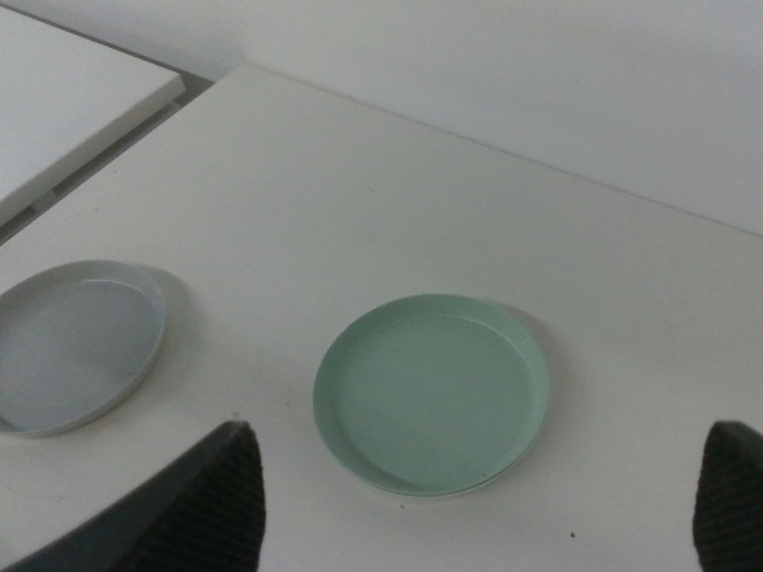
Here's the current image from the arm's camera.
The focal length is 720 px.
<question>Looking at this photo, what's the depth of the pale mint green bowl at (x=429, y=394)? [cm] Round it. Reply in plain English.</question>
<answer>Measured from the camera, the pale mint green bowl at (x=429, y=394) is 58 centimetres away.</answer>
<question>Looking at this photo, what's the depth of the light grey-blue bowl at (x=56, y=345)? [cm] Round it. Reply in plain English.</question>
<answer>Measured from the camera, the light grey-blue bowl at (x=56, y=345) is 64 centimetres away.</answer>
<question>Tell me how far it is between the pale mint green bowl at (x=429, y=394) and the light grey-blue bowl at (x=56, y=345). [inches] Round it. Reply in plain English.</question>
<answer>The distance from the pale mint green bowl at (x=429, y=394) to the light grey-blue bowl at (x=56, y=345) is 13 inches.</answer>
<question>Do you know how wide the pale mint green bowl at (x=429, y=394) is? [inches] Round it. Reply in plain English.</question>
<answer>In reality, the pale mint green bowl at (x=429, y=394) is 7 inches wide.</answer>
